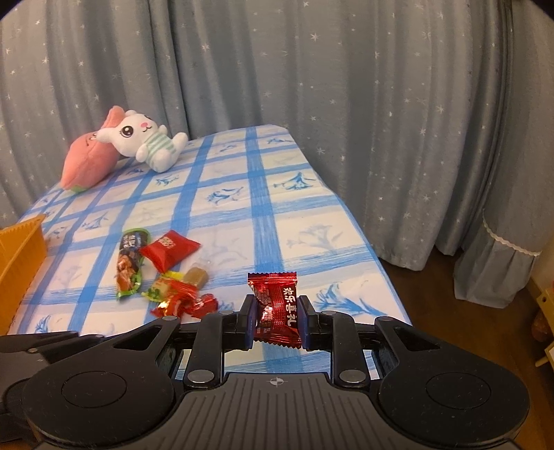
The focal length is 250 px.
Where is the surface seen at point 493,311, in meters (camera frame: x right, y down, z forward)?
(1.100, 0.361, 0.924)

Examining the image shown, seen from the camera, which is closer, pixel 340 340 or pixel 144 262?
pixel 340 340

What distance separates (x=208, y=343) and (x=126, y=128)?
0.537 m

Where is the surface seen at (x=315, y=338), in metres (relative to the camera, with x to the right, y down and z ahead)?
(0.015, 0.037, 0.093)

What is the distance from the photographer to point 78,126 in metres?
0.616

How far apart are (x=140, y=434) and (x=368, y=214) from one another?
116.4 centimetres

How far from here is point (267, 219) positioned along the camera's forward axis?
33.7cm

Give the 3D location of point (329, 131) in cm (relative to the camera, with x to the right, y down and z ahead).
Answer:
(17.2, -34.9, 77.0)

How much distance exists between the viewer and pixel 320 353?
0.190m

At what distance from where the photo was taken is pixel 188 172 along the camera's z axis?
489 mm

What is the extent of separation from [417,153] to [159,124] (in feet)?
2.991

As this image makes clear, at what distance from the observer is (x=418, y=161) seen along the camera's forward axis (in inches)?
34.41

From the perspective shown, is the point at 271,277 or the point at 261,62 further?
the point at 261,62

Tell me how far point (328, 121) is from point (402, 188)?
0.457 metres

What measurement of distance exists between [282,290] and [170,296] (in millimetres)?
142

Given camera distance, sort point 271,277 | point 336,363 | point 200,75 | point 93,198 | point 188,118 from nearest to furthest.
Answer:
point 336,363, point 271,277, point 93,198, point 200,75, point 188,118

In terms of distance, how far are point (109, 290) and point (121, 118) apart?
411 millimetres

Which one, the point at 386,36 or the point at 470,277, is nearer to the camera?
the point at 386,36

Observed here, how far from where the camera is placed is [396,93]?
74.2 cm

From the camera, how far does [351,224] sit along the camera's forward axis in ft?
1.022

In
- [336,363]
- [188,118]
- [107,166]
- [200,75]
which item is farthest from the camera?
[188,118]

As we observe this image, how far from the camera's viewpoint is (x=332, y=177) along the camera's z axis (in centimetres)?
86.8

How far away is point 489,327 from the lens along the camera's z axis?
0.867 meters
